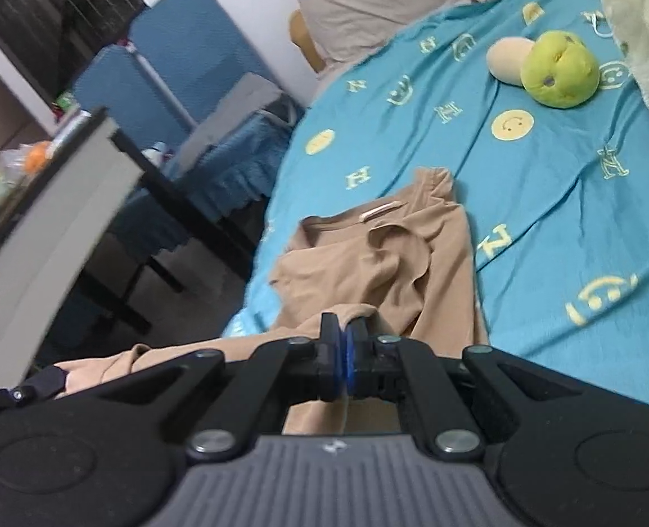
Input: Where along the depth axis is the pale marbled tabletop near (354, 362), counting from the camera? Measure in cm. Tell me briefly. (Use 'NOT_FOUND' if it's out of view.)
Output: NOT_FOUND
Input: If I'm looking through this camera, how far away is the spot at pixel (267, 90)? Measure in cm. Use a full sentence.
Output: From the lens, the spot at pixel (267, 90) is about 125.2 cm away.
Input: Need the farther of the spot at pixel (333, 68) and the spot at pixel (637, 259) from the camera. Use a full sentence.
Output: Between the spot at pixel (333, 68) and the spot at pixel (637, 259), the greater distance from the camera belongs to the spot at pixel (333, 68).
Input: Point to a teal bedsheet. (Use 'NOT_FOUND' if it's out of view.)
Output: (583, 188)
